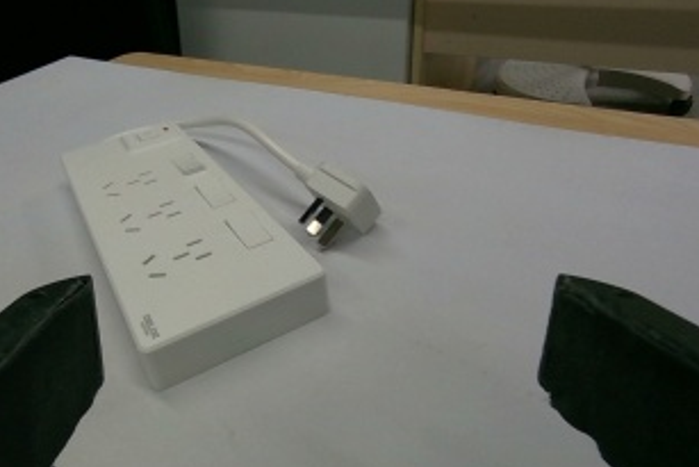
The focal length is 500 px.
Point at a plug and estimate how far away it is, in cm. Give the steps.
Location: (342, 208)
Endpoints: (306, 179), (357, 231)
Size in the image = sqrt((357 - 306)**2 + (231 - 179)**2) = 73 px
True size ~ 3.9 cm
Depth = focal length * true size / size in the image = 500 * 3.9 / 73 = 26.7 cm
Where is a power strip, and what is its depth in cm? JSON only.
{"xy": [215, 279], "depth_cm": 21.9}
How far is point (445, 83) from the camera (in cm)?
163.9
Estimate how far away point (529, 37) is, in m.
1.26
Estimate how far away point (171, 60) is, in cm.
64.9
